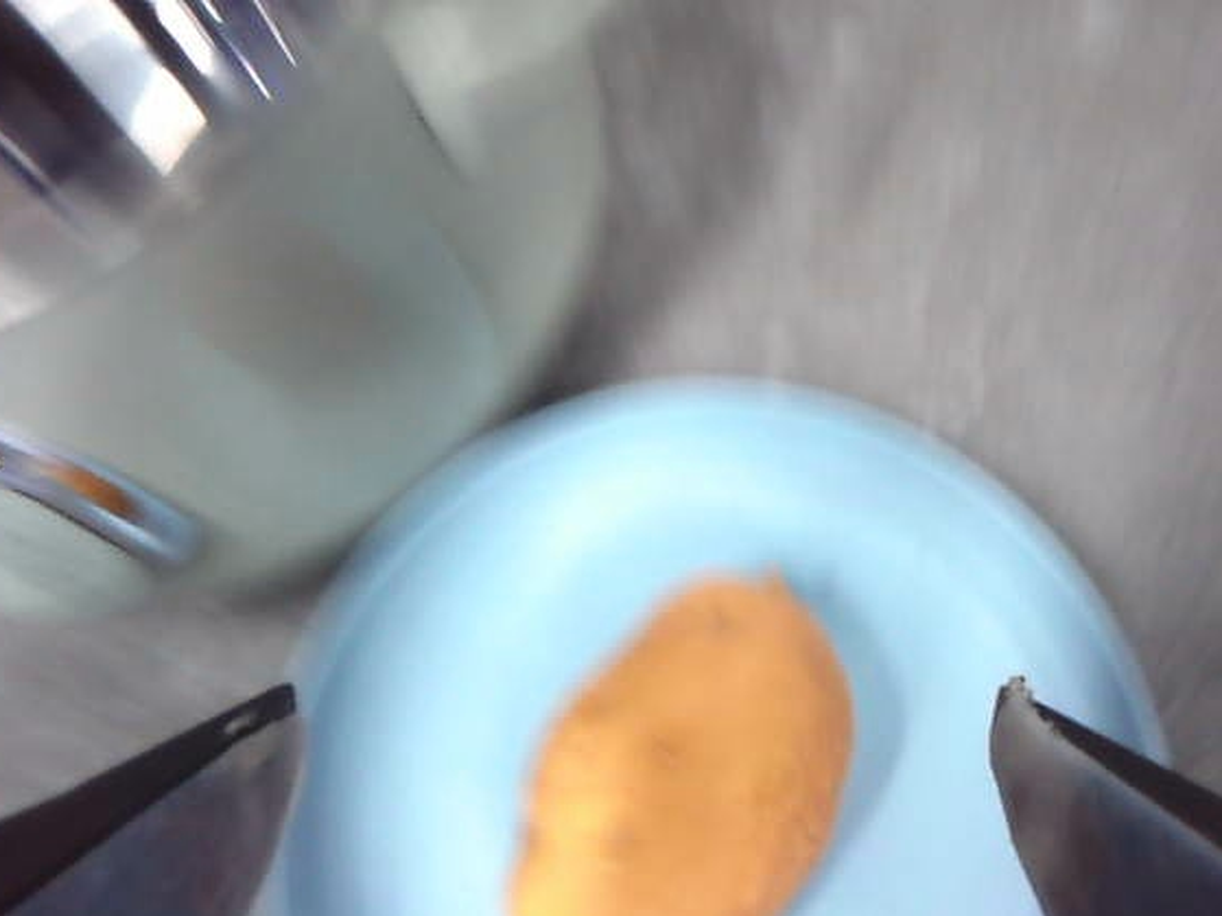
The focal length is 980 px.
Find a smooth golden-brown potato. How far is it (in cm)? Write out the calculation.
Position in the image: (694, 766)
Opposite edges: (567, 708), (804, 880)
Apparent size = √((804 - 567)² + (880 - 708)²) = 293 px
Real size ≈ 5.8 cm
Depth = focal length × real size / apparent size = 980 × 5.8 / 293 = 19.4 cm
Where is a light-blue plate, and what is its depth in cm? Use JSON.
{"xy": [534, 552], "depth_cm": 26.3}
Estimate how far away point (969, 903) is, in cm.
22.2
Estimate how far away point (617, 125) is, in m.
0.324
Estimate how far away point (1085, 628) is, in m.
0.226
